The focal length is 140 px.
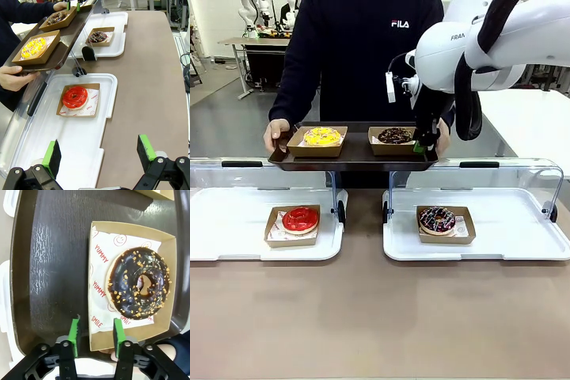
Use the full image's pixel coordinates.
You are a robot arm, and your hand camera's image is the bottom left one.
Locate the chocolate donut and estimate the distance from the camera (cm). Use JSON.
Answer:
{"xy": [139, 283], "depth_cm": 17.3}

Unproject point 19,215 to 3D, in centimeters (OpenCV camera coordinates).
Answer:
(-7.5, -7.0, 11.9)

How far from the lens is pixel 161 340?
204mm

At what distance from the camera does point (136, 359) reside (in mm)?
93

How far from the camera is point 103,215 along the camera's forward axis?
6.71 inches

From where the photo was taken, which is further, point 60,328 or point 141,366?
point 60,328

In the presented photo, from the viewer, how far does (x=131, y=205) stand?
7.11 inches

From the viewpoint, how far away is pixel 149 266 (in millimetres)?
161

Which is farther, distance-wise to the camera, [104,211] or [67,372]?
[104,211]

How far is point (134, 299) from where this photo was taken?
0.160m

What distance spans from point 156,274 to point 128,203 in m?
0.108

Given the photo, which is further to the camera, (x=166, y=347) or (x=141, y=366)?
(x=166, y=347)

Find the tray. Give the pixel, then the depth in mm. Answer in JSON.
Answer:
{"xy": [54, 268], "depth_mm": 160}

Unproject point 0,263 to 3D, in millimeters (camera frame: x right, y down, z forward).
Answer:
(-239, -55, 304)

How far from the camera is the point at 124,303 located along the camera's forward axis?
15.8cm

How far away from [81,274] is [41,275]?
4.7 centimetres

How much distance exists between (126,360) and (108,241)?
0.129m

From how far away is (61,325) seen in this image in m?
0.170

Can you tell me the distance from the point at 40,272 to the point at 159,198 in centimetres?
20.7
